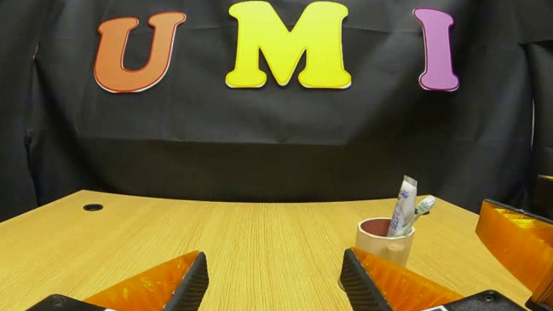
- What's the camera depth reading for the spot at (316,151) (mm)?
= 713
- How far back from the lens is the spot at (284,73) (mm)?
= 693
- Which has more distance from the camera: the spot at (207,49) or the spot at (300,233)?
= spot at (207,49)
